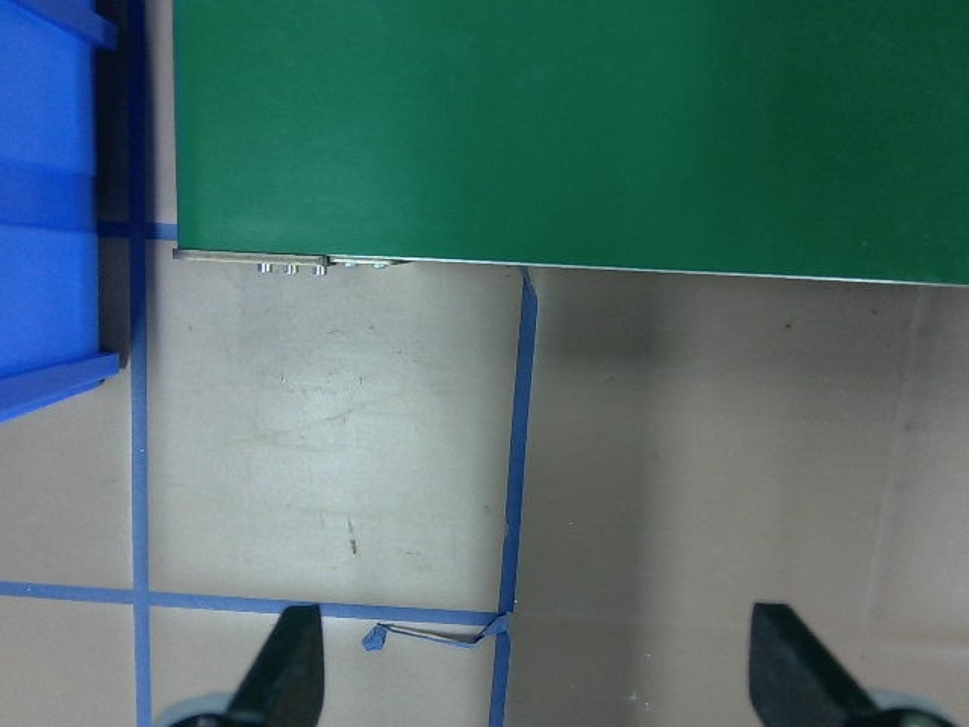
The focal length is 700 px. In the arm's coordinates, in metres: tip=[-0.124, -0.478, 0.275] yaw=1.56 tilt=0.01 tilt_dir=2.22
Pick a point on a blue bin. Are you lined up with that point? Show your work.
Blue bin: at (52, 362)
Where the gripper would land: (509, 408)
Gap right in the picture ≈ -0.249 m
Gap up in the picture ≈ 0.039 m
Picture right, in the arm's axes = (cos(yaw), sin(yaw)) = (cos(1.56), sin(1.56)) = (0.011, 1.000)
Picture up, in the arm's axes = (-sin(yaw), cos(yaw)) = (-1.000, 0.011)
Move = gap right · picture right + gap up · picture up = -0.249 · (0.011, 1.000) + 0.039 · (-1.000, 0.011) = (-0.042, -0.249) m
Target = tip + move = (-0.124, -0.478) + (-0.042, -0.249) = (-0.166, -0.727) m
Distance to move = √((-0.042)² + (-0.249)²) = 0.253 m
Lined up (within 0.02 m)? 0.253 ≥ 0.02, so no
